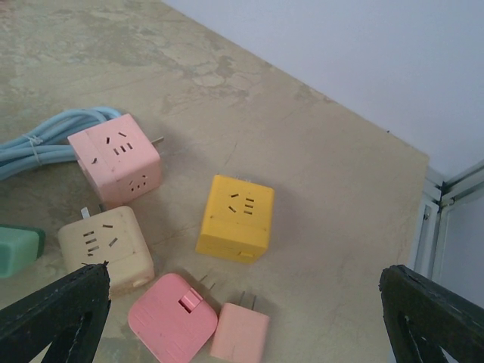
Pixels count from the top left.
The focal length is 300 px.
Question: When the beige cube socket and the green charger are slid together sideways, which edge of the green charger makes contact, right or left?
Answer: Right

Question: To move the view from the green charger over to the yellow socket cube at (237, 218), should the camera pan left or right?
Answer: Right

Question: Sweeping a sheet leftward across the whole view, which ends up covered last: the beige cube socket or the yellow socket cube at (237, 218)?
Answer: The beige cube socket

